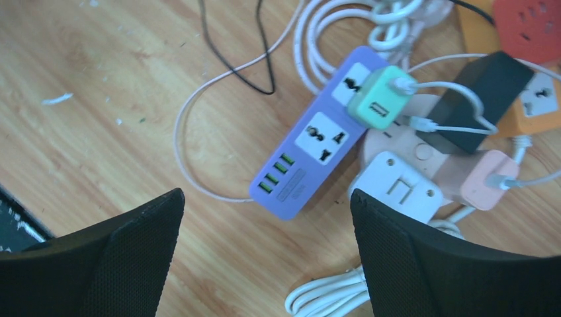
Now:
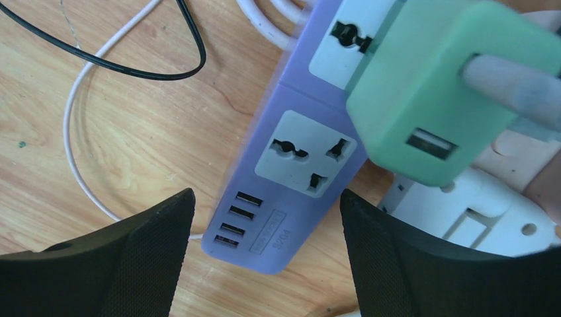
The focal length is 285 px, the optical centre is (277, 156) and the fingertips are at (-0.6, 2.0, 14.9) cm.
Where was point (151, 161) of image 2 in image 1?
[221, 144]
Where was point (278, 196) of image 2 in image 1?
[303, 160]
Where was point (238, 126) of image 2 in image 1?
[280, 132]
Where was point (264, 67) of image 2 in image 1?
[302, 103]
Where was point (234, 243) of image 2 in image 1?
[269, 190]
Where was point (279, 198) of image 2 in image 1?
[303, 161]
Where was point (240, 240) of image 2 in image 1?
[273, 188]
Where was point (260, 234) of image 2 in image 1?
[286, 186]
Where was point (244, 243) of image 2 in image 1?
[275, 191]
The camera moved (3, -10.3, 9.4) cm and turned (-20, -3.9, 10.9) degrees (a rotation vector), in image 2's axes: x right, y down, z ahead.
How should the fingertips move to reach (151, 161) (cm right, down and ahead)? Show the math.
Same point in image 1: (221, 144)
Lens distortion: small
With the camera's turn undone = (221, 144) rotated by (20, 3.9, -10.9) degrees = (226, 50)
Disparity in y = 50 - 161 = -111 px
Pixels from centre = 50 - 156 = -106 px
Depth = (focal length * move down - pixels from centre * move ahead) / disparity = (285 * (-10.3) - (-106) * 9.4) / (-111) = (-2935.5 - (-996.4)) / (-111) = -1939.1 / (-111) = 17.5 cm
Right of the camera = (x - centre x) * depth / focal length = (151 - 277) * 17.5 / 285 = -7.7 cm
Down from the camera = (y - centre y) * depth / focal length = (161 - 156) * 17.5 / 285 = 0.3 cm
Offset = (right, down, depth) - fingertips = (-7.7, 0.3, 17.5) - (-0.6, 2.0, 14.9) = (-7.1, -1.7, 2.6) cm
Between the fingers? no
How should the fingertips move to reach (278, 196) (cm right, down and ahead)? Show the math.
Same point in image 1: (303, 160)
Lens distortion: small
With the camera's turn undone = (303, 160) rotated by (20, 3.9, -10.9) degrees = (315, 49)
Disparity in y = 49 - 196 = -147 px
Pixels from centre = 49 - 156 = -107 px
Depth = (focal length * move down - pixels from centre * move ahead) / disparity = (285 * (-10.3) - (-107) * 9.4) / (-147) = (-2935.5 - (-1005.8)) / (-147) = -1929.7 / (-147) = 13.1 cm
Right of the camera = (x - centre x) * depth / focal length = (278 - 277) * 13.1 / 285 = 0.0 cm
Down from the camera = (y - centre y) * depth / focal length = (196 - 156) * 13.1 / 285 = 1.8 cm
Offset = (right, down, depth) - fingertips = (0.0, 1.8, 13.1) - (-0.6, 2.0, 14.9) = (0.6, -0.2, -1.8) cm
Between the fingers? maybe
